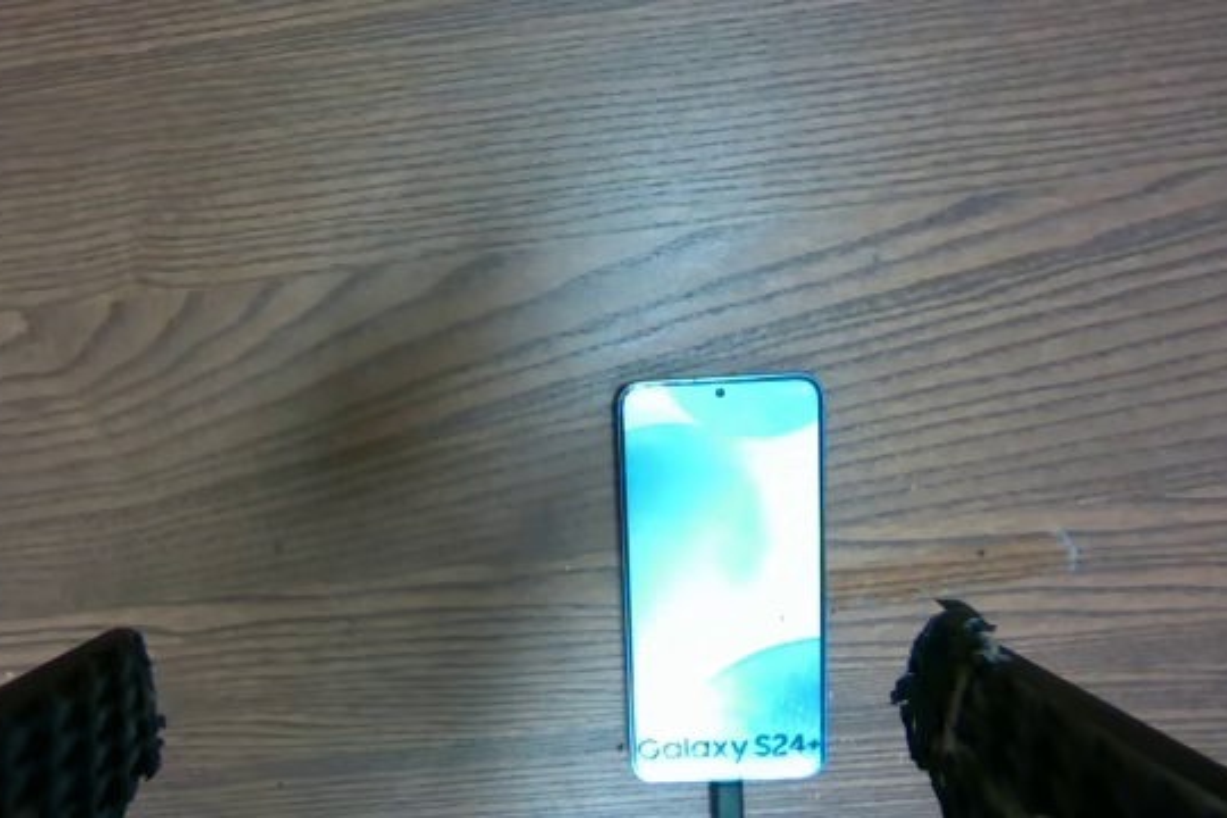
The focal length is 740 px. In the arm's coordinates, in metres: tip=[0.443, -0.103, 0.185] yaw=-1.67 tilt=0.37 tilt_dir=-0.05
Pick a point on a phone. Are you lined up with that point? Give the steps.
Phone: pixel (721, 435)
Where the gripper would land: (520, 458)
Gap right in the image ≈ 0.074 m
Gap up in the image ≈ 0.010 m
Image right, in the arm's axes = (cos(yaw), sin(yaw)) = (cos(-1.67), sin(-1.67)) = (-0.099, -0.995)
Image up, in the arm's axes = (-sin(yaw), cos(yaw)) = (0.995, -0.099)
Move = gap right × image right + gap up × image up = 0.074 × (-0.099, -0.995) + 0.010 × (0.995, -0.099) = (0.003, -0.075) m
Target = tip + move = (0.443, -0.103) + (0.003, -0.075) = (0.446, -0.178) m
Distance to move = √(0.003² + (-0.075)²) = 0.075 m
Lined up (within 0.02 m)? 0.075 ≥ 0.02, so no
